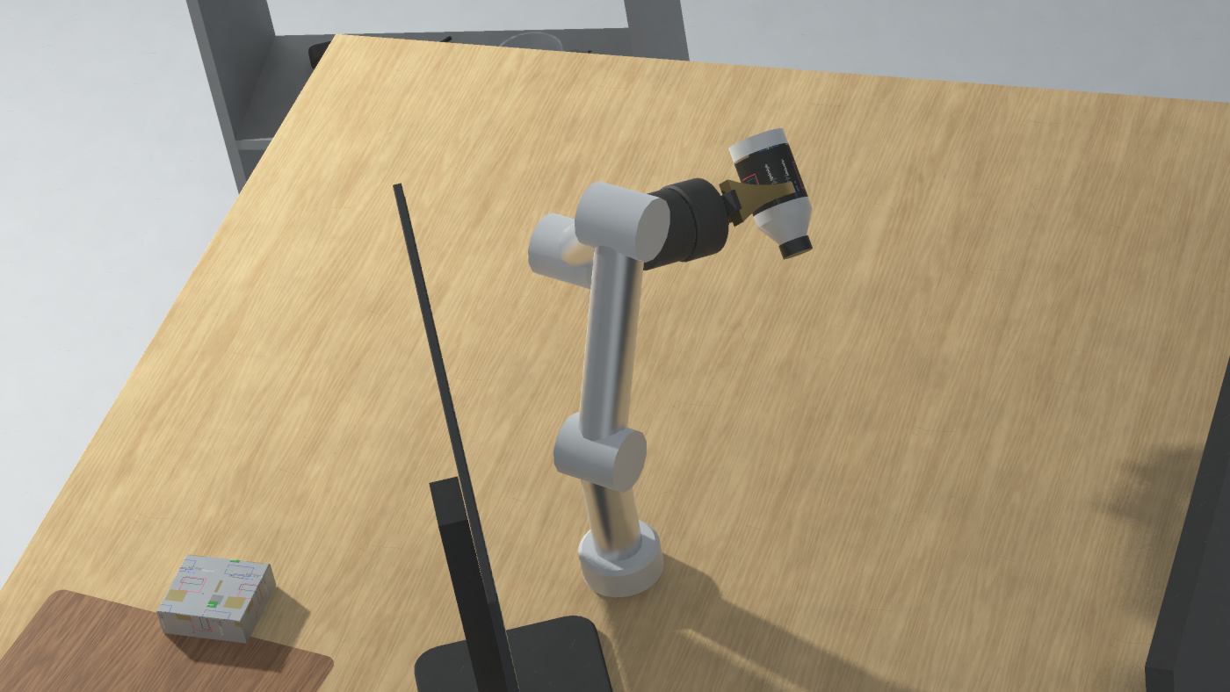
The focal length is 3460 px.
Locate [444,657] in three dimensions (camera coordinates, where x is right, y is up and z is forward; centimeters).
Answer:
(-15.5, -28.3, 314.3)

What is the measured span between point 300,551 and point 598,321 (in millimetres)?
431

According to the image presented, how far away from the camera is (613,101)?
3756mm

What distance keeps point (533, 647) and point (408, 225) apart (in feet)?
1.39

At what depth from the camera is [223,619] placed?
3192 mm

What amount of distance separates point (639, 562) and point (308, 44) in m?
1.55

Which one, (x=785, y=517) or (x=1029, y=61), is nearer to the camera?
(x=785, y=517)

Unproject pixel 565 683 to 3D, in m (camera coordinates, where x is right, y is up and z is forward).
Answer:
(-0.044, -0.302, 3.096)

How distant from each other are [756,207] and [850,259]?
1.005 ft

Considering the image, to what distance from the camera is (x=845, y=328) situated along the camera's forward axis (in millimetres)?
3420

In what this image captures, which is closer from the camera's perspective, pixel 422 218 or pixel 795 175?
pixel 795 175

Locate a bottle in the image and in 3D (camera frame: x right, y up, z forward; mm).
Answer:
(776, 168), at (152, 167, 3256)

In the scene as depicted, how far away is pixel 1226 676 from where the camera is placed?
8.670 feet

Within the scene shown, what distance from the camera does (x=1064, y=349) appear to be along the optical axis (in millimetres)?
3352

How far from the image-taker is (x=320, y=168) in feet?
12.27

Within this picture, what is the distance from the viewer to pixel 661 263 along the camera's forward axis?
3.18 meters

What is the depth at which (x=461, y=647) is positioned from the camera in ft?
10.33

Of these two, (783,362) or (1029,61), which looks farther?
(1029,61)
